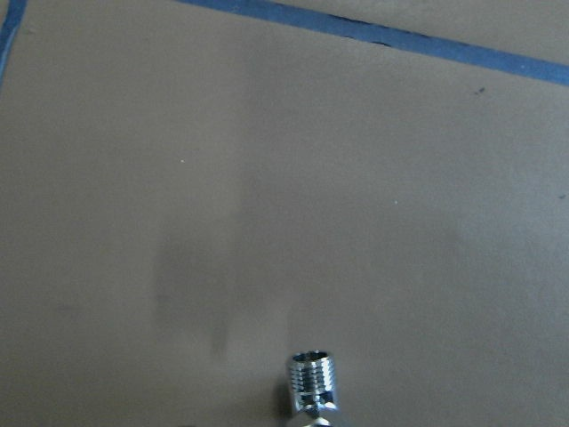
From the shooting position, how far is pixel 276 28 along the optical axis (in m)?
0.213

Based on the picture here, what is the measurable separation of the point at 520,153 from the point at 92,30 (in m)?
0.230

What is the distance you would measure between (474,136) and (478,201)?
0.108ft

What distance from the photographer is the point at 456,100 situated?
20.9 cm

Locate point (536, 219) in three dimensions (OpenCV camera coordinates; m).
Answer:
(0.125, 0.004, 0.205)

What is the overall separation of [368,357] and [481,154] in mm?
116

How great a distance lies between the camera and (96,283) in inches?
8.18

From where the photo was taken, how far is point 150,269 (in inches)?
8.17

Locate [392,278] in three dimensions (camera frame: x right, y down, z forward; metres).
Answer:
(0.053, 0.033, 0.205)

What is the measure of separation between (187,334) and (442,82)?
0.181 metres

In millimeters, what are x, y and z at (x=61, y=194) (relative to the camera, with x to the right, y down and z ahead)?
(-115, -9, 211)

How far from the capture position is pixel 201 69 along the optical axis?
213mm

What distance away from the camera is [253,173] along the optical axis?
0.209 meters

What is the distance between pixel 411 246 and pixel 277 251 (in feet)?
0.219

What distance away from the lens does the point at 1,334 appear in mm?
208

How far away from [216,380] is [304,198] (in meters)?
0.100

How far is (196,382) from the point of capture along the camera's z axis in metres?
0.204

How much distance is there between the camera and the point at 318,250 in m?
0.206
